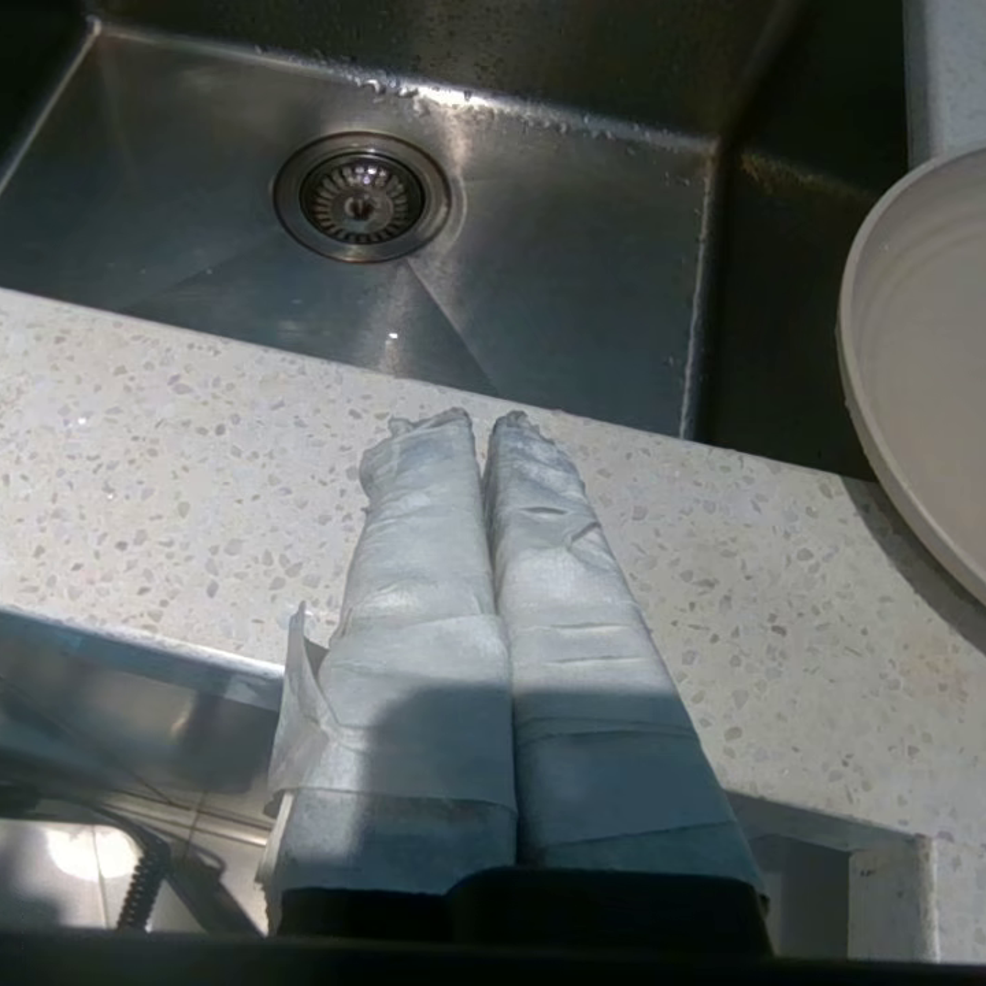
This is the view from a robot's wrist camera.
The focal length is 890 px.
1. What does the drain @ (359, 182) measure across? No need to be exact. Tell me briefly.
Something like 5 inches.
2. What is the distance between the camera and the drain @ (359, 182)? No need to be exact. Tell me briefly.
Looks like 24 inches.
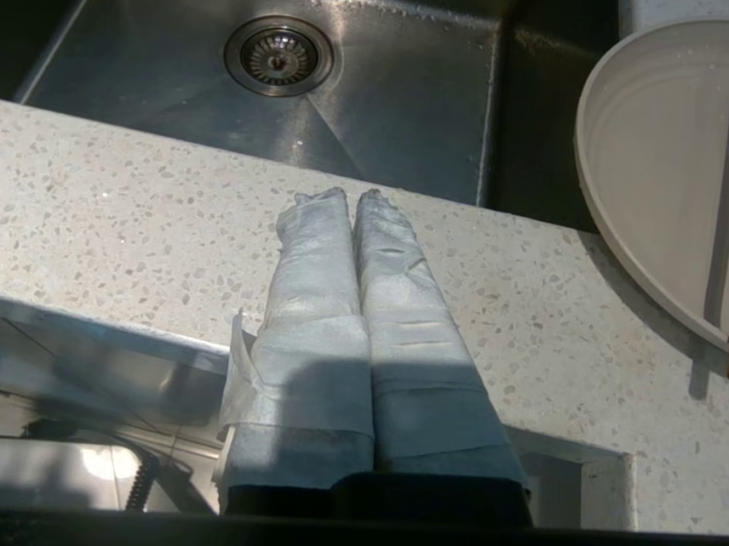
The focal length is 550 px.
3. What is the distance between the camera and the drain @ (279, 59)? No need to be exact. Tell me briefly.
Looks like 24 inches.
